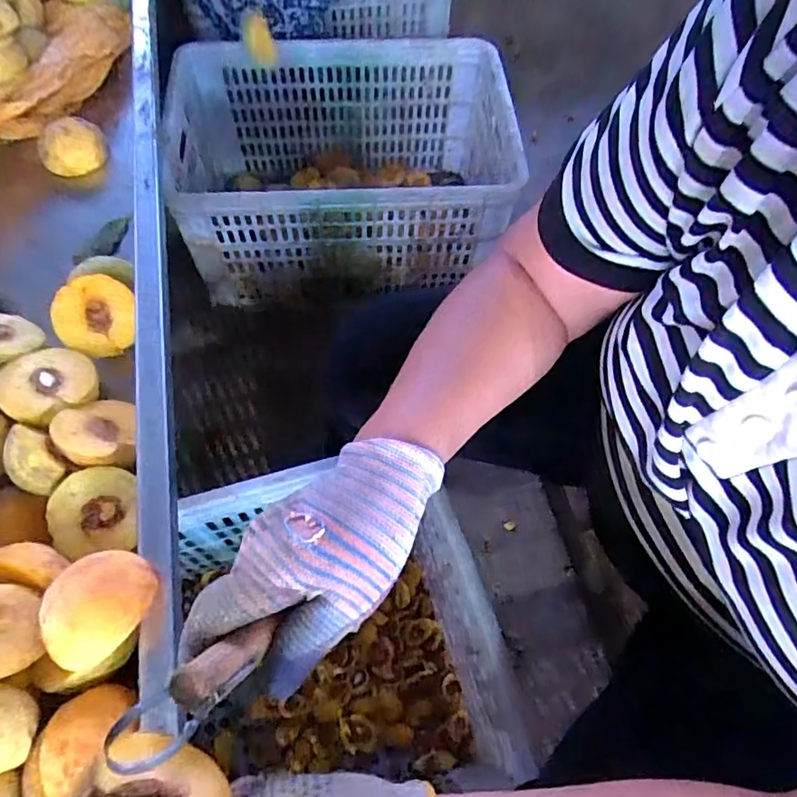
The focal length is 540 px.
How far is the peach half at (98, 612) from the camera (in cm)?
32.1
